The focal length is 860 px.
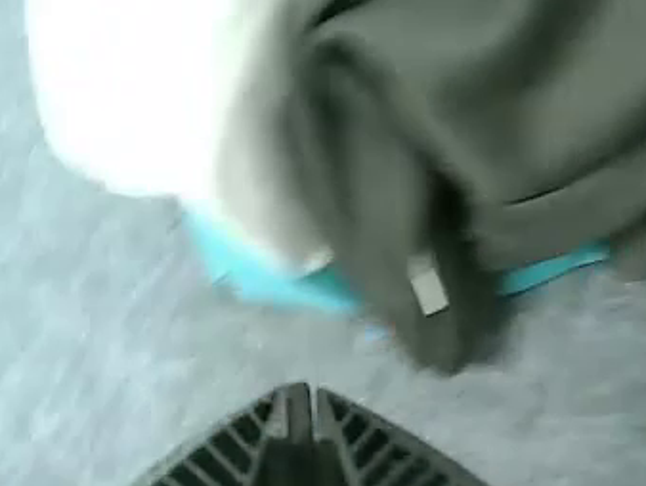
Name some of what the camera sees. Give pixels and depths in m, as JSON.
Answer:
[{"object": "teal shirt", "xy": [258, 282], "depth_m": 0.284}]

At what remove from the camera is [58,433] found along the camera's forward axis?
31.1 centimetres

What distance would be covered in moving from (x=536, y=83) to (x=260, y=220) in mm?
82

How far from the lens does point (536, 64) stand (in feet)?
0.607

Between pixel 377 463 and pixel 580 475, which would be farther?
pixel 580 475

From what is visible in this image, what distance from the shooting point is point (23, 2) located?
382mm

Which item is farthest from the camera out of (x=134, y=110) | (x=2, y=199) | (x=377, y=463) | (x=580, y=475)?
(x=2, y=199)

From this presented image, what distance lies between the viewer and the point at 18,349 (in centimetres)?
32.7

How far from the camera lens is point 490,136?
0.195 m

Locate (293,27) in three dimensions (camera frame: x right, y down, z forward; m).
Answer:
(-0.007, -0.048, 0.193)

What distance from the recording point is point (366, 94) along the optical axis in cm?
19.8

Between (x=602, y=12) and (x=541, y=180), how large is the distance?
42mm

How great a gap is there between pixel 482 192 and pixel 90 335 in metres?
0.173

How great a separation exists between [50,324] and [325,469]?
0.758ft

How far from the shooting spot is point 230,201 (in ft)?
0.718

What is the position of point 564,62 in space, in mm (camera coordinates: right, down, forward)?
(52, -39, 186)

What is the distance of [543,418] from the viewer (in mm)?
265

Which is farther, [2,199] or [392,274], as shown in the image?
[2,199]
